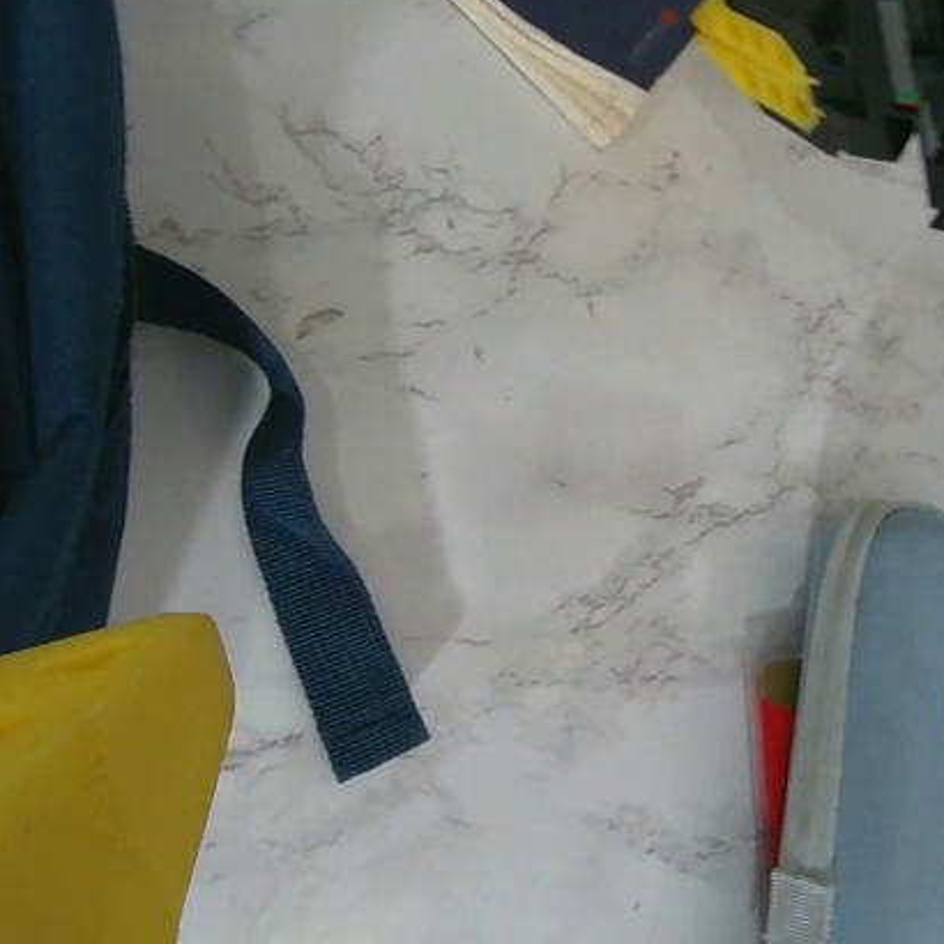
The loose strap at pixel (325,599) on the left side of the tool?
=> yes
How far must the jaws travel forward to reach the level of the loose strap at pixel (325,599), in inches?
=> 3.7 in
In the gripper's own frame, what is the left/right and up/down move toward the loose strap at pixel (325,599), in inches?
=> 2.6 in left, then 3.1 in down
